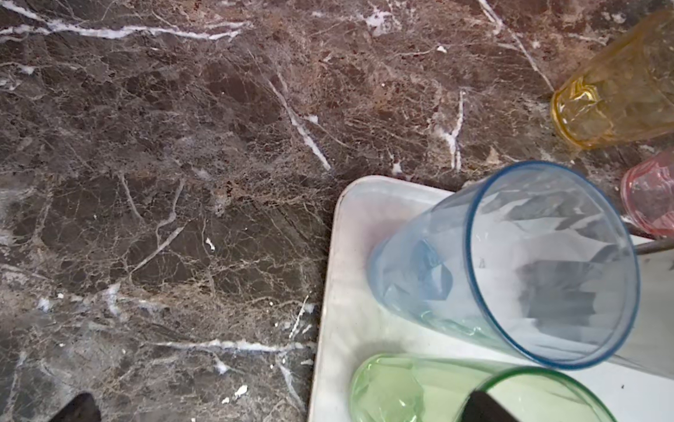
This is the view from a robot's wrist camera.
[request] Say which is nearer to the lens: the point at (94,114) or the point at (615,338).
[reply] point at (615,338)
[request] Could you check if the point at (388,36) is closer to the camera than 27cm? True or false?
[reply] False.
[request] Which is at a greater distance from the camera, the point at (361,213) or the point at (467,239)?
[reply] point at (361,213)
[request] Which has the larger depth value, the point at (479,98) or the point at (626,281)?
[reply] point at (479,98)
[request] Kindly provide the distance between the point at (479,98) and the point at (388,36). I need it in cm.
[reply] 10
